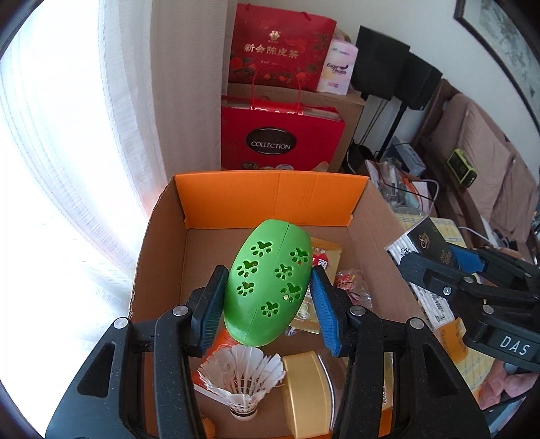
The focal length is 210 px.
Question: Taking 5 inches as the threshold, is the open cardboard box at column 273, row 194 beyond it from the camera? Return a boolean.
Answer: True

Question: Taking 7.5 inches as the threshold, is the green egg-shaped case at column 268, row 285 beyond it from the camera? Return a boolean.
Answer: False

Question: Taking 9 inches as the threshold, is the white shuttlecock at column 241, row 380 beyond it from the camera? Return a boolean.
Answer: False

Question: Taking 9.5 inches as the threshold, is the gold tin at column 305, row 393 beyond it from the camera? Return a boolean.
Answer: False

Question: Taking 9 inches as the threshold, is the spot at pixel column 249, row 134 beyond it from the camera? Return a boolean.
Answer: True

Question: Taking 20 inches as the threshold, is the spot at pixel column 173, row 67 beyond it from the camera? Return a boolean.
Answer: False

